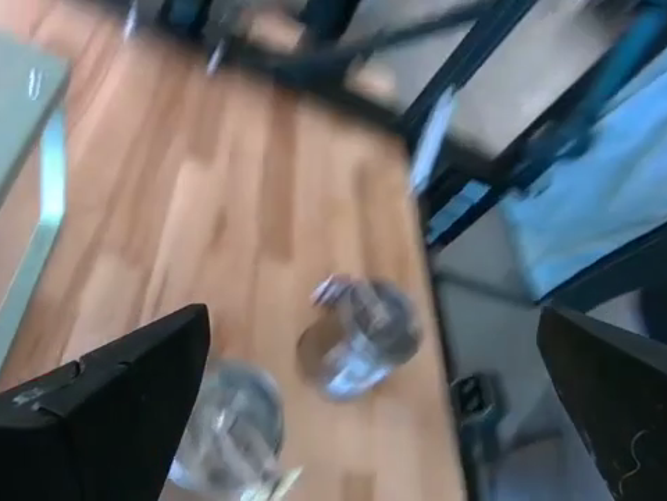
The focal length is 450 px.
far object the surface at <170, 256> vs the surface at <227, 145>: the surface at <227, 145>
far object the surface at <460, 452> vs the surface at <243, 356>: the surface at <460, 452>
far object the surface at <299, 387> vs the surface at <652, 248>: the surface at <652, 248>
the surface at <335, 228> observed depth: 54.5 cm
